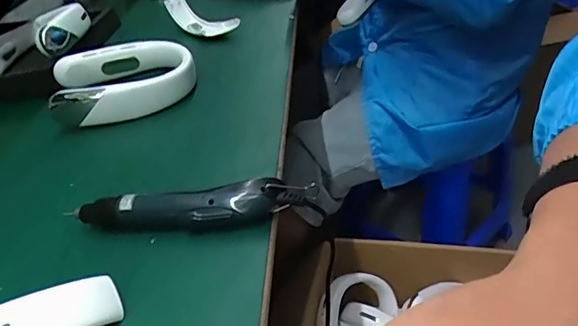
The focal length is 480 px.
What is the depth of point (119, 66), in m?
0.710
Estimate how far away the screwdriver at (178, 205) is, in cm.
47.7
